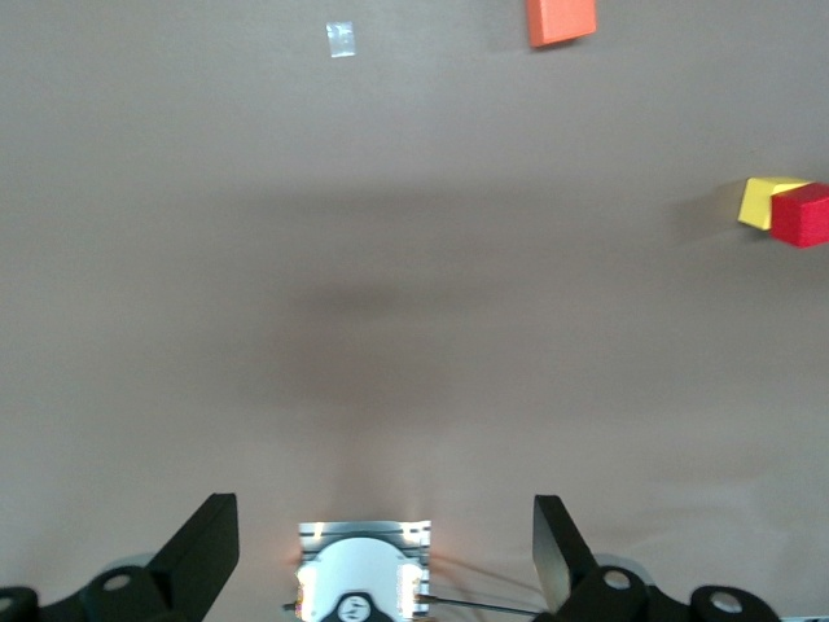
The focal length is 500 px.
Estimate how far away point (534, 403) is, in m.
0.68
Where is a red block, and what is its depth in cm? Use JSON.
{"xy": [801, 207], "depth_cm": 49.7}
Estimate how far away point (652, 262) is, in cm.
60.9
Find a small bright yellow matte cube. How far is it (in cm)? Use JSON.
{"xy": [755, 210], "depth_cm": 56.5}
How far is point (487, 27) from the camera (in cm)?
49.7
